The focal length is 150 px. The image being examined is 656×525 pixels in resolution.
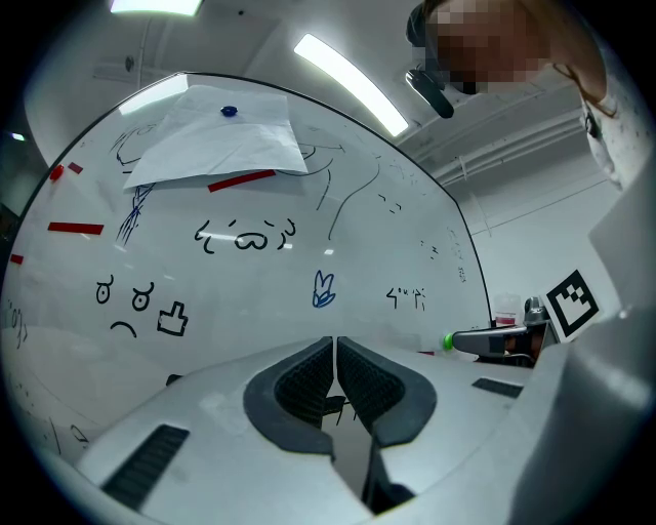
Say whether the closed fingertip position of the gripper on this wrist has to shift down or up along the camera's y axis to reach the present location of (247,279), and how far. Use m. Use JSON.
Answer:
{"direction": "up", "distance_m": 0.039}

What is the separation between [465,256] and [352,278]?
1.586 ft

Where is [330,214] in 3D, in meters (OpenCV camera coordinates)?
(0.001, -0.060, 0.190)

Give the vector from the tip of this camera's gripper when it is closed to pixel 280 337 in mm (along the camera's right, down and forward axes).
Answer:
(-49, 10, 8)

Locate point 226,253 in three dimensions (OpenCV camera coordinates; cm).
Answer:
(-9.0, -0.7, 12.0)

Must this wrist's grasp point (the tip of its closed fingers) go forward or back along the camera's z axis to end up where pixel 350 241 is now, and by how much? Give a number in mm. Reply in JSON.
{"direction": "forward", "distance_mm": 79}

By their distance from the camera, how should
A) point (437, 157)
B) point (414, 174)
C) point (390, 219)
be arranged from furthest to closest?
point (437, 157) > point (414, 174) > point (390, 219)

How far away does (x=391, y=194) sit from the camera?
28.5 centimetres

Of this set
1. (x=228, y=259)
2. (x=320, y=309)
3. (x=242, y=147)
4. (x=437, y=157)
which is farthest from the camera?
(x=437, y=157)

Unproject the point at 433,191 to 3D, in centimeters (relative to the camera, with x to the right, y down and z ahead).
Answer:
(36.3, -25.0, 45.8)

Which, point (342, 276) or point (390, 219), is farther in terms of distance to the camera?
point (390, 219)

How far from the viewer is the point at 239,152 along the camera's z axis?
15.9 centimetres

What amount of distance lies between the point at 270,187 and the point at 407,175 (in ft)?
1.297

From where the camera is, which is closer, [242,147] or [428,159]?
[242,147]

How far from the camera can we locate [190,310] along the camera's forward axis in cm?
9.3

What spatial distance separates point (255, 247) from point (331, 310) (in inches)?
3.68

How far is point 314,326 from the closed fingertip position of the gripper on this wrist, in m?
0.034

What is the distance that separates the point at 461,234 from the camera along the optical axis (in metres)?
0.471

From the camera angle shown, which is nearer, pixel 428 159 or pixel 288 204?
pixel 288 204

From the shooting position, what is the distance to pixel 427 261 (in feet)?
0.871

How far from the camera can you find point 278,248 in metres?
0.144

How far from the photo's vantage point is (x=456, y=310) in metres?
0.270

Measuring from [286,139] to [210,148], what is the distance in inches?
4.53

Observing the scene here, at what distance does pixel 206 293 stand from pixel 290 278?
7.3cm

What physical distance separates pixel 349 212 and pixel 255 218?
4.79 inches

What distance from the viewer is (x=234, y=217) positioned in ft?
0.436

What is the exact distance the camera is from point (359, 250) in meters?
0.191
